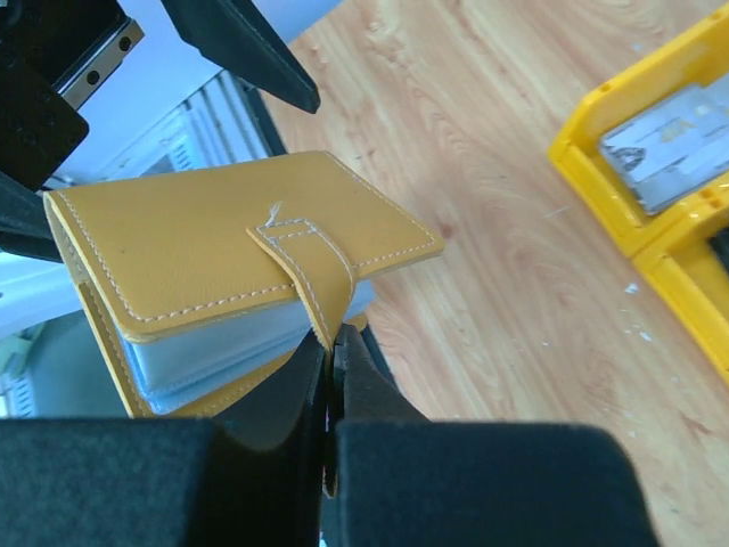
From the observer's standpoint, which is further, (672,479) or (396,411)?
(672,479)

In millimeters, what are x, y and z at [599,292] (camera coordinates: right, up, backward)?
(204, -16, -427)

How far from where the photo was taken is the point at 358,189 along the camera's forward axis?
173 millimetres

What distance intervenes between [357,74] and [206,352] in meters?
0.523

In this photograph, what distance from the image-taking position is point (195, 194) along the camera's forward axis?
146 millimetres

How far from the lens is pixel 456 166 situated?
506 mm

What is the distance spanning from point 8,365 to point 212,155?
43.0 centimetres

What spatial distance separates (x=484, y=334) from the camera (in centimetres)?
45.7

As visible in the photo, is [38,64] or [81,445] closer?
[81,445]

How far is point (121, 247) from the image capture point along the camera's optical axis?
0.119 meters

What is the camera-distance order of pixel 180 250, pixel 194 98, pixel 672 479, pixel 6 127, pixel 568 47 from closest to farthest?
1. pixel 180 250
2. pixel 6 127
3. pixel 672 479
4. pixel 568 47
5. pixel 194 98

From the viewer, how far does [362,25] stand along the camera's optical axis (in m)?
0.596

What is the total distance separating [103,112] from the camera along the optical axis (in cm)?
64.5

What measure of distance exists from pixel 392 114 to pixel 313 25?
0.188m

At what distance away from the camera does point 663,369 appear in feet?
1.297

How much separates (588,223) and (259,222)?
1.253 ft

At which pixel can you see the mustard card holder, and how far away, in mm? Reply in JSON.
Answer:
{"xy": [197, 234], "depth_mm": 130}

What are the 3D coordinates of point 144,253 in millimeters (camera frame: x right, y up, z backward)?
(-54, 5, -119)
